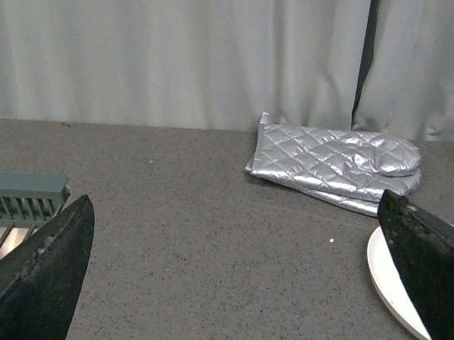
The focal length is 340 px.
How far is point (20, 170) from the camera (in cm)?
54.7
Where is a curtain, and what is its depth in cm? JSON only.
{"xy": [142, 25], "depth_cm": 56.5}
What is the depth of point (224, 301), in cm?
36.4
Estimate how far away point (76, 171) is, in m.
0.55
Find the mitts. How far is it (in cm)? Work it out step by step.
Location: (337, 164)
Edge pixels: (256, 144), (418, 184)
Apparent size = sqrt((418 - 256)**2 + (184 - 144)**2) = 167 px
Physical size ~ 25.1 cm
Depth = focal length * physical size / apparent size = 340 * 25.1 / 167 = 51.1 cm
